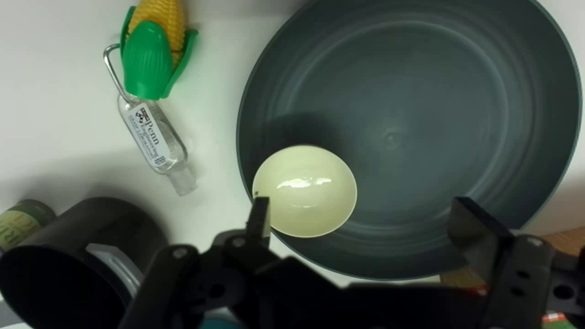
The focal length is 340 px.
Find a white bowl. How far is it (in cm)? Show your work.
Location: (305, 191)
Opposite edges: (280, 149), (332, 232)
Size in the image = √((332 − 280)² + (232 − 149)²) = 98 px
True size ≈ 8.0 cm
Depth = focal length × true size ÷ size in the image = 340 × 8.0 ÷ 98 = 27.8 cm
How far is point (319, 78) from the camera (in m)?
0.27
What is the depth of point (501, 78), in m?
0.26
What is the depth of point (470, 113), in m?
0.27
